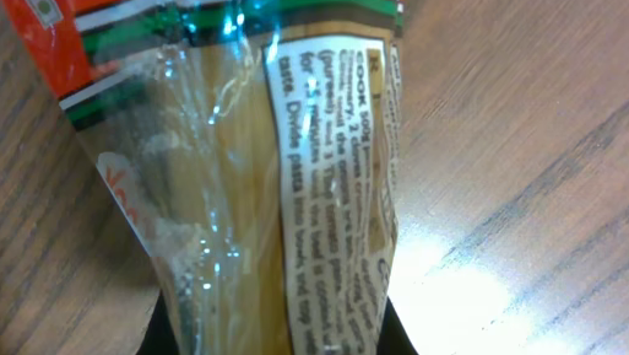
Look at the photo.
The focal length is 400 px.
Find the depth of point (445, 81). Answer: ~99 millimetres
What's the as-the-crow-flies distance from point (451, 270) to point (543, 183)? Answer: ~33 millimetres
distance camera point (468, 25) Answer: ~97 millimetres
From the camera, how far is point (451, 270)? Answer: ~110 millimetres
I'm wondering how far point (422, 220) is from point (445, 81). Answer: ~36 millimetres
